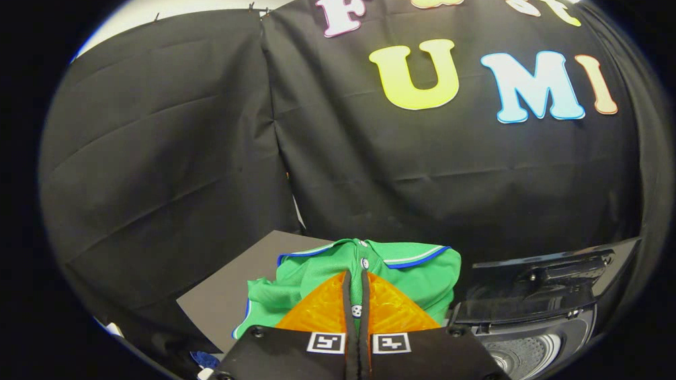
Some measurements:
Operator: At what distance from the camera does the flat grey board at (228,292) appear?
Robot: I'd say 31.3cm.
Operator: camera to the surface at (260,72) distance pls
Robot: 84.0cm.
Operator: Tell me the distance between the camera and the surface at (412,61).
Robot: Roughly 66.9cm from the viewpoint.
